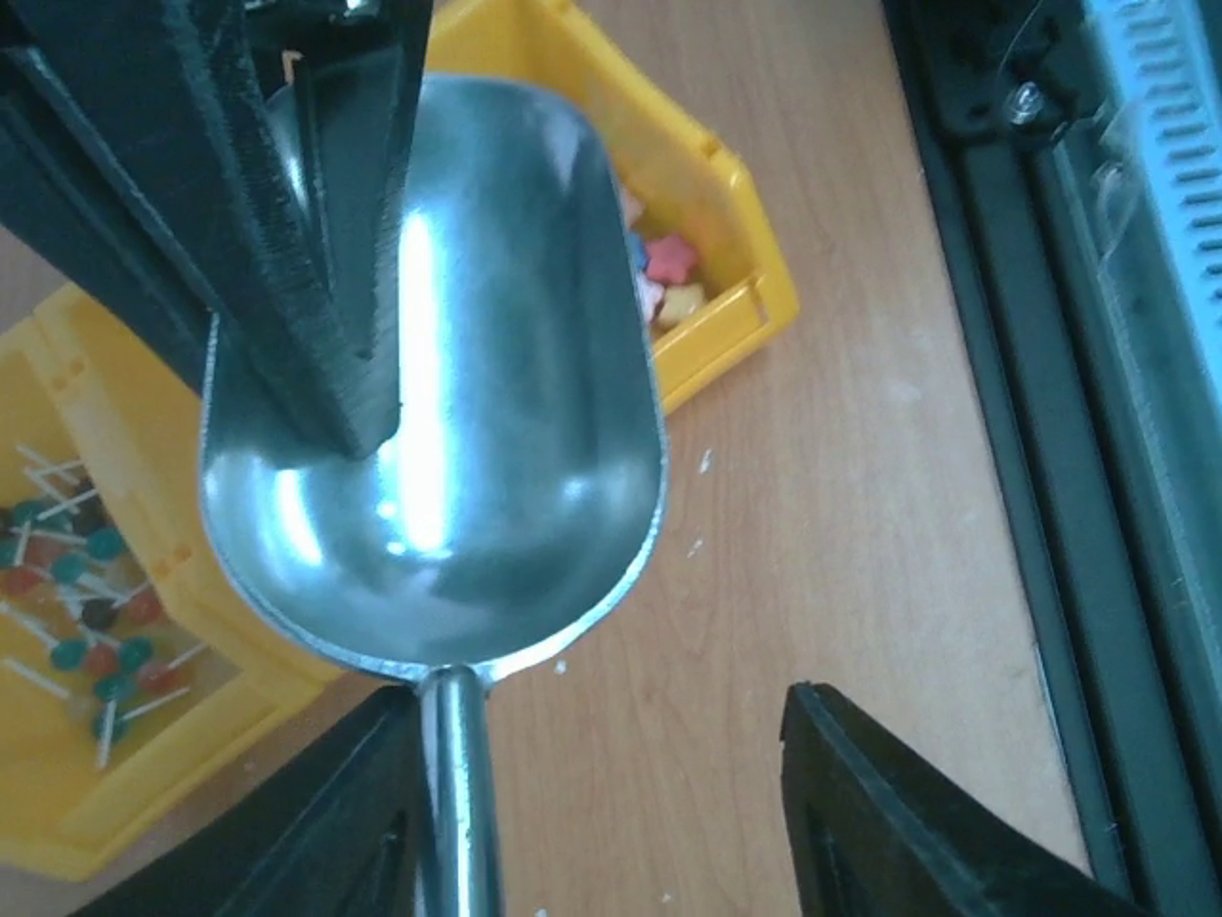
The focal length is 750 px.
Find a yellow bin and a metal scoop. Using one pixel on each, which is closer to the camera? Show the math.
Yellow bin: pixel (90, 400), depth ≈ 27.5 cm
Metal scoop: pixel (443, 562), depth ≈ 11.9 cm
Compare the depths: 11.9 < 27.5
Closer to the camera: metal scoop
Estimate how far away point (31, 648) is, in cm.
32.1
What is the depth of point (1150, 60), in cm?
33.6
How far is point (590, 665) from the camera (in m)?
0.307
